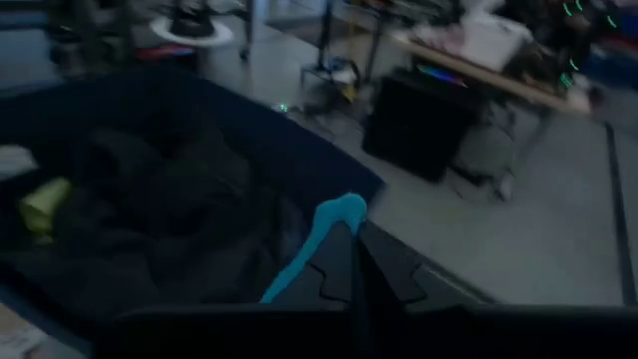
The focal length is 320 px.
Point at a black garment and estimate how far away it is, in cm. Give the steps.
Pixel: (173, 223)
Edge pixels: (92, 319), (228, 147)
Size in the image = √((228 − 92)² + (319 − 147)²) = 219 px
True size ≈ 23.5 cm
Depth = focal length × true size ÷ size in the image = 320 × 23.5 ÷ 219 = 34.3 cm
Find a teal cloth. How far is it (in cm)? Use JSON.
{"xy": [346, 208], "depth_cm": 10.6}
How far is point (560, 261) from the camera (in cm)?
176.7
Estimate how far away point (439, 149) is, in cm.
193.9
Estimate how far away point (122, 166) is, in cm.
37.1
